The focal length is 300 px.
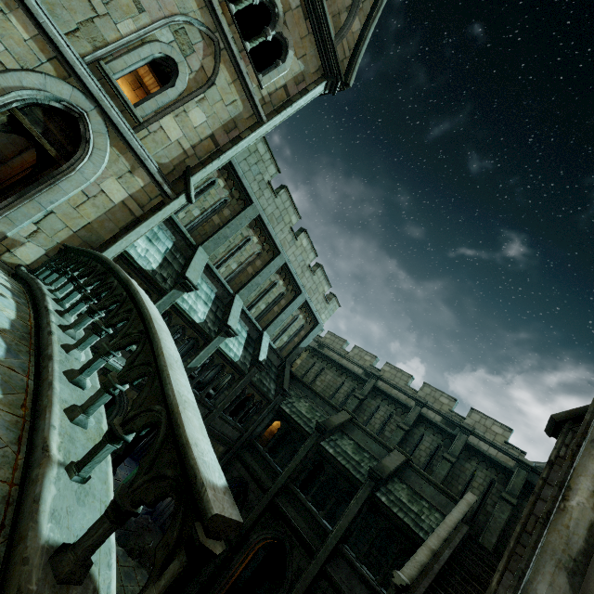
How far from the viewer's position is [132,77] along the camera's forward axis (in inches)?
581

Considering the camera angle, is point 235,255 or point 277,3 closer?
point 277,3

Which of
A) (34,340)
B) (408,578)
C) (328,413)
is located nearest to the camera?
(34,340)

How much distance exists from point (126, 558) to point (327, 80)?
21437mm

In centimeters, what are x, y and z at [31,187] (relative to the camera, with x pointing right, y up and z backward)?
(-664, 275, -741)

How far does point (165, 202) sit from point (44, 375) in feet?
24.2

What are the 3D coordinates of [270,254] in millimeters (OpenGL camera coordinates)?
(-1451, 2317, -16297)

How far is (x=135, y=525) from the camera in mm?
14117

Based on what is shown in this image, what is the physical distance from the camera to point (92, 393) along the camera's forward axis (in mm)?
3684

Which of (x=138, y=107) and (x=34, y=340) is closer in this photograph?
(x=34, y=340)

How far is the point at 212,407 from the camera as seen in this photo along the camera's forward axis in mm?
15016

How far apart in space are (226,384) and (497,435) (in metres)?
15.2

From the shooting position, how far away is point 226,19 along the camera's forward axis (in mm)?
9266

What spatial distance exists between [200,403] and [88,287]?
1043cm

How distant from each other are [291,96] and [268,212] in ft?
16.9

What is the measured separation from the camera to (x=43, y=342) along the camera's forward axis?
12.8 feet

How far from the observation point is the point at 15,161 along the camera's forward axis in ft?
42.7

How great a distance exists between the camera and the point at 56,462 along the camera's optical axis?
248 cm

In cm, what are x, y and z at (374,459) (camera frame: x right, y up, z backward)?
(397, -834, -1521)

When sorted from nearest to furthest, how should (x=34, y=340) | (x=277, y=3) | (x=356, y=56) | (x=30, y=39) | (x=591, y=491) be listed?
(x=591, y=491) < (x=34, y=340) < (x=30, y=39) < (x=277, y=3) < (x=356, y=56)

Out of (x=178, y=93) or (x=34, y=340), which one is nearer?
(x=34, y=340)

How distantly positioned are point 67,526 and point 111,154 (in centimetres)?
899

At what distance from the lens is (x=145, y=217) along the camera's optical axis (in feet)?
30.2
